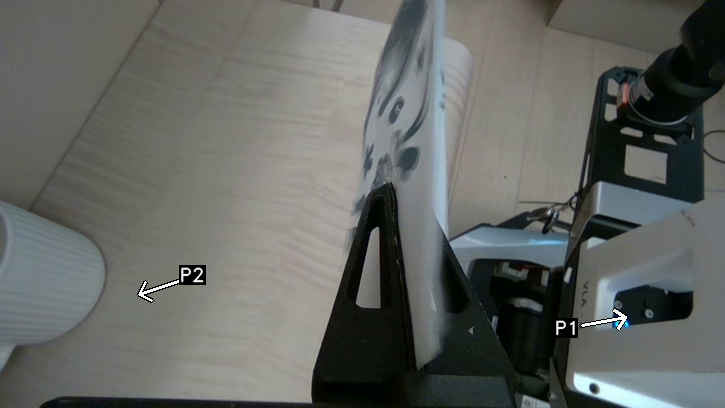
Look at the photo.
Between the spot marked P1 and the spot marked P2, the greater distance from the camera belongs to the spot marked P1.
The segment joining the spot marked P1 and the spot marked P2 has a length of 0.552 meters.
